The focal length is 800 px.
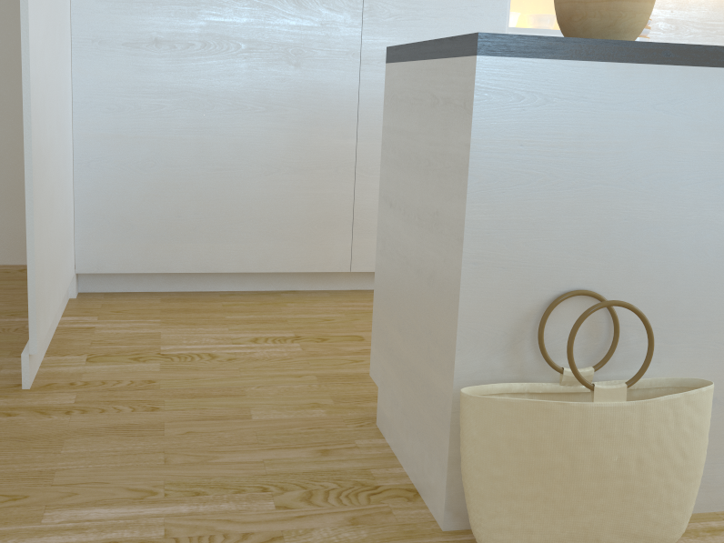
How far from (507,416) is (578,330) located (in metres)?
0.26

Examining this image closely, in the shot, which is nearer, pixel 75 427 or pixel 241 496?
pixel 241 496

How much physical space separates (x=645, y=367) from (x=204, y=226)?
6.74ft

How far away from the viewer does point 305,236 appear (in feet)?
10.7

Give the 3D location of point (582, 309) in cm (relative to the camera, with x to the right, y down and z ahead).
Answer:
(42, 7, 157)

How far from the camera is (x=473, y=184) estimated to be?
1.46 meters

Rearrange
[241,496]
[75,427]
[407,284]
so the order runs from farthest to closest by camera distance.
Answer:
1. [75,427]
2. [407,284]
3. [241,496]

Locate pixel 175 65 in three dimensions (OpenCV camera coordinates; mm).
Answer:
(-705, -779, 2991)

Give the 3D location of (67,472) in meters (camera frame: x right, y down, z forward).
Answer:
(-0.64, 0.44, 1.74)

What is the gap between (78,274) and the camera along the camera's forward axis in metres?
3.17

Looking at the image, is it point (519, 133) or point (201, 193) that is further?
point (201, 193)

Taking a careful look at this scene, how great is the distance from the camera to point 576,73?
1.46 metres

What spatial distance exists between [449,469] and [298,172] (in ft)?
6.03

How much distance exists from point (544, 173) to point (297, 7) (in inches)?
73.3

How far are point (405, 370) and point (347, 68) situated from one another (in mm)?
1667

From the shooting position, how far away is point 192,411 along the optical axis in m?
2.10

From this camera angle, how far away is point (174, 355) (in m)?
2.52

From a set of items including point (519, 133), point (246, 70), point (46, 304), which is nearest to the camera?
point (519, 133)

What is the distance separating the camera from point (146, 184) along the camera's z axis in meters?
3.06

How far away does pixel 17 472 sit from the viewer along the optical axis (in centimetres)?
173

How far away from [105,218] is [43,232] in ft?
2.67

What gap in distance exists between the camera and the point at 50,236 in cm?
240

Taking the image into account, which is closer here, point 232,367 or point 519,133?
point 519,133
